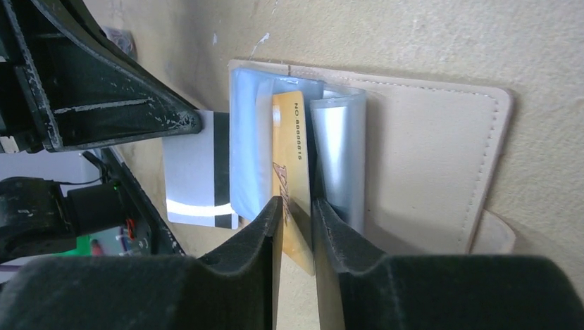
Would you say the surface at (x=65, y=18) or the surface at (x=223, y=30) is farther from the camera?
the surface at (x=223, y=30)
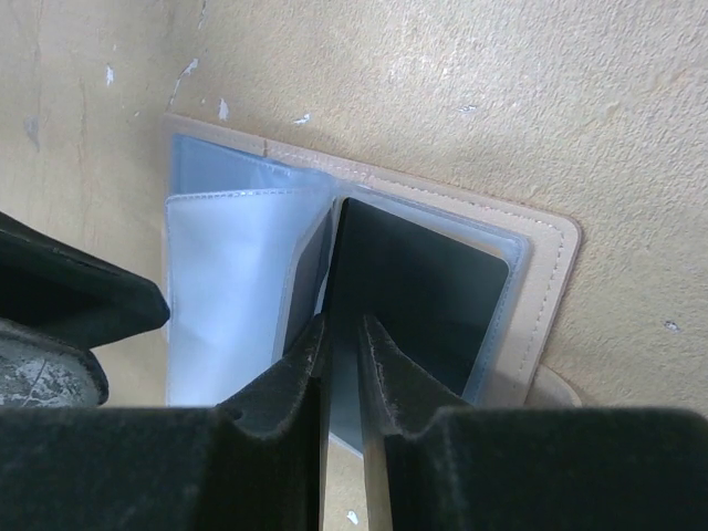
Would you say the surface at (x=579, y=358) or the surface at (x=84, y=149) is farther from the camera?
the surface at (x=84, y=149)
